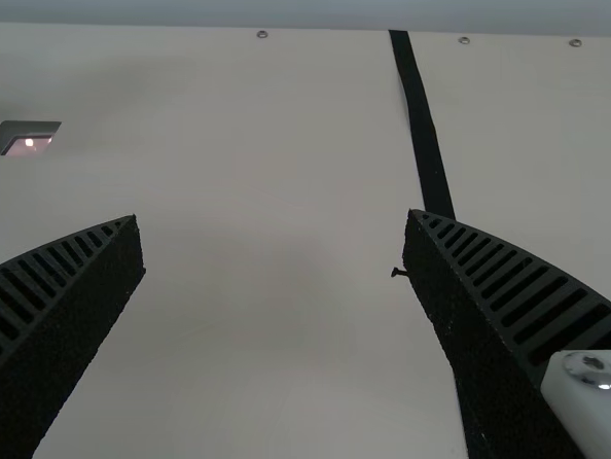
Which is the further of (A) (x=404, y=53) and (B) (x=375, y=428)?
(A) (x=404, y=53)

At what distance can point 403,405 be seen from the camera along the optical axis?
0.827 ft

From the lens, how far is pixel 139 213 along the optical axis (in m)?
0.337

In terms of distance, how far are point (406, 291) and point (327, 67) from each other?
297mm

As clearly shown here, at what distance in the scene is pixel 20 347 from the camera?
70 millimetres

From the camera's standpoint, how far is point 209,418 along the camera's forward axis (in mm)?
244

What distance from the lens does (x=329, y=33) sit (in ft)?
1.710

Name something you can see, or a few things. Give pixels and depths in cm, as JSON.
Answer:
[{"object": "strip", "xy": [420, 116], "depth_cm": 42.0}, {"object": "small rectangular cut-out", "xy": [20, 138], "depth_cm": 39.2}]

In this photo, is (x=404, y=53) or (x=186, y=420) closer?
(x=186, y=420)

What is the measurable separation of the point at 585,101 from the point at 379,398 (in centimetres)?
40.8

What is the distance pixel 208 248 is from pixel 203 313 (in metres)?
0.055

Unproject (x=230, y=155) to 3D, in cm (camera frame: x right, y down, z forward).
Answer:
(-7.0, -6.9, 38.1)

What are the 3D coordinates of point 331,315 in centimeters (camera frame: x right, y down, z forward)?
(1.9, 6.1, 28.7)

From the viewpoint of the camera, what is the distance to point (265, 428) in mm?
242

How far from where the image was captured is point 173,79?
454 millimetres

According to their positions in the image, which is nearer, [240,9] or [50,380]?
[50,380]

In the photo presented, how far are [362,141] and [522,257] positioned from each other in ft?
1.058

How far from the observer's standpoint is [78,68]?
0.466 meters
